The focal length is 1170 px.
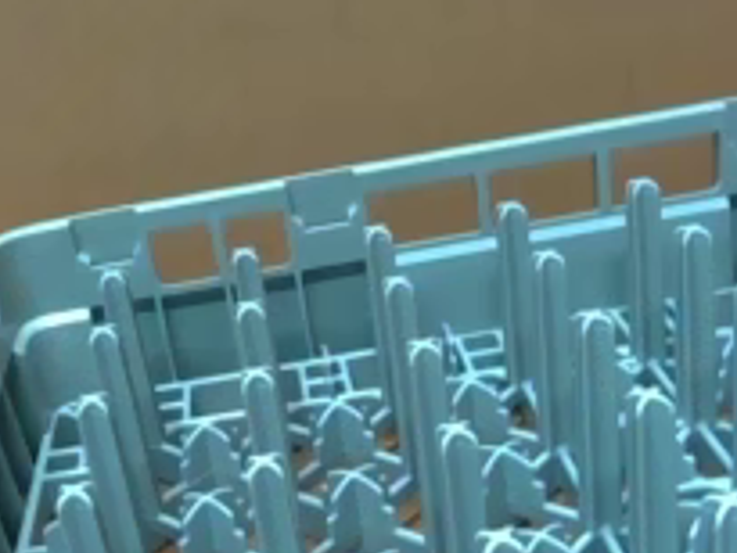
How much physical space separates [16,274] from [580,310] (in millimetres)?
243

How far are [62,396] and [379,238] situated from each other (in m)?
0.153

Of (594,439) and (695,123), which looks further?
(695,123)

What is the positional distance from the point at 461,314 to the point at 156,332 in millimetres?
135

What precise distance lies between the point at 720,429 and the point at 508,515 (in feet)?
0.289

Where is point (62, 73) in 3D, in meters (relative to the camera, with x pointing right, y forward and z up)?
(-0.151, 0.568, 0.100)

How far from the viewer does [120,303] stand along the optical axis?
19.41 inches

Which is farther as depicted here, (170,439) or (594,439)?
(170,439)

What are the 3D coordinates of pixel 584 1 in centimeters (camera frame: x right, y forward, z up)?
(10.2, 58.7, 13.2)

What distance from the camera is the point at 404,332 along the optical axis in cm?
48.2

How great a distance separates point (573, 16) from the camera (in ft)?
1.930

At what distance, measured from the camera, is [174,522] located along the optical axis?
1.457 ft

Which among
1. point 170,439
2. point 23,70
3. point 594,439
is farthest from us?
point 23,70

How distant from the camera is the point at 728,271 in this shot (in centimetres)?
52.6

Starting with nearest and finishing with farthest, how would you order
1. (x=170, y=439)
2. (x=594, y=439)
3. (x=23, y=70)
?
(x=594, y=439) < (x=170, y=439) < (x=23, y=70)

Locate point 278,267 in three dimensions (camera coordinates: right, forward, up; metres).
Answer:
(-0.040, 0.511, 0.004)

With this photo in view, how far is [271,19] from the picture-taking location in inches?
22.47

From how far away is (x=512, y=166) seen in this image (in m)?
0.508

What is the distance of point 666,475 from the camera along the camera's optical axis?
334mm

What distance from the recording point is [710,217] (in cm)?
51.9

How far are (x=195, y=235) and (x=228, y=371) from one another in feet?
0.207

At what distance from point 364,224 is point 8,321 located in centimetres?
15.8

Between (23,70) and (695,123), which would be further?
(23,70)
